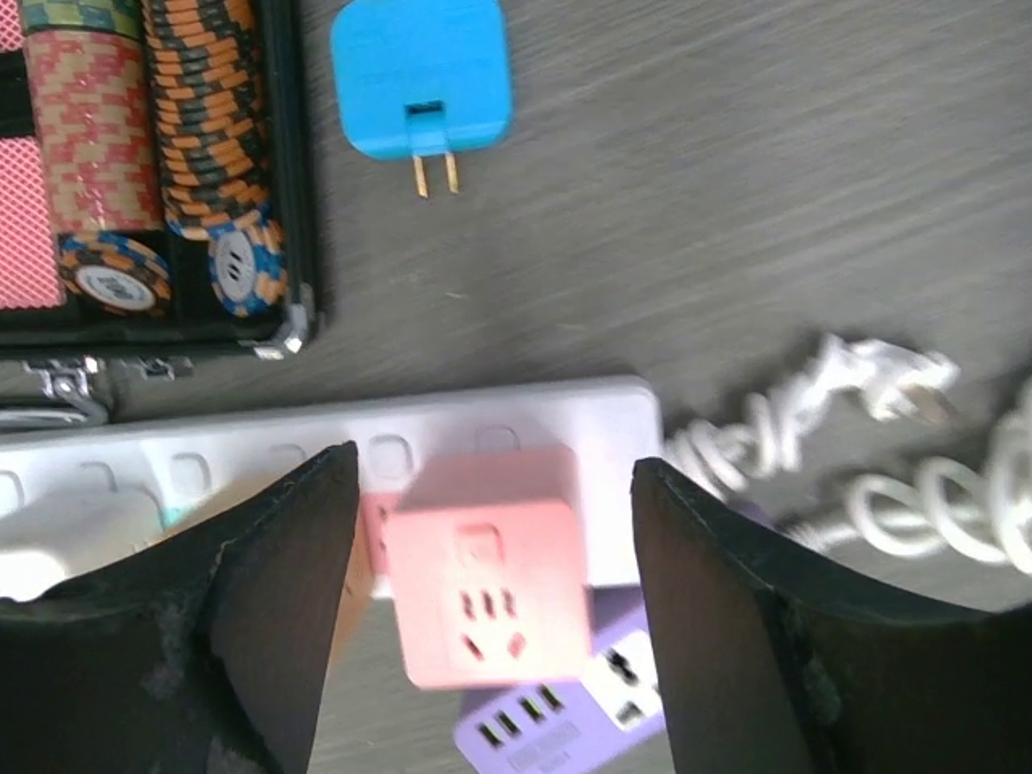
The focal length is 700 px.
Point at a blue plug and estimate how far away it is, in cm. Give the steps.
Position in the image: (420, 49)
Edges: (339, 99), (510, 99)
Apparent size = 510 - 339 = 171 px
Real size ≈ 6.4 cm
Depth = focal length * real size / apparent size = 700 * 6.4 / 171 = 26.2 cm
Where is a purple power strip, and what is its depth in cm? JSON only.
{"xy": [539, 729], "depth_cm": 28.6}
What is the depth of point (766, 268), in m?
0.27
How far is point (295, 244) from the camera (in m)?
0.26
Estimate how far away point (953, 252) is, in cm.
26.6
